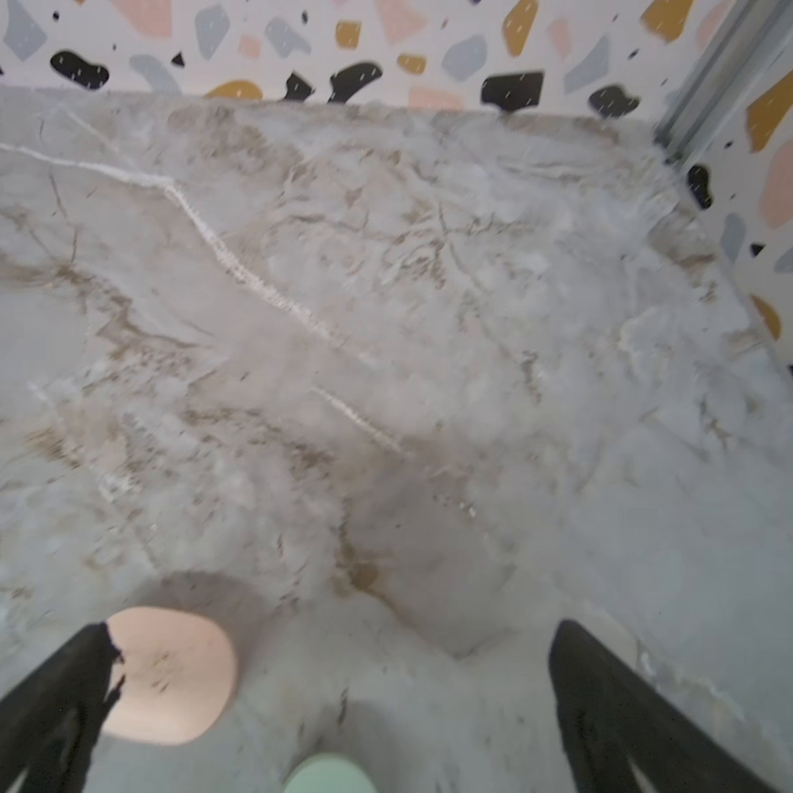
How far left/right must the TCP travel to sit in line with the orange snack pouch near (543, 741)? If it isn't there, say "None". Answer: None
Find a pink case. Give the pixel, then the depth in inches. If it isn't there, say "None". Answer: (174, 676), 6.6 inches
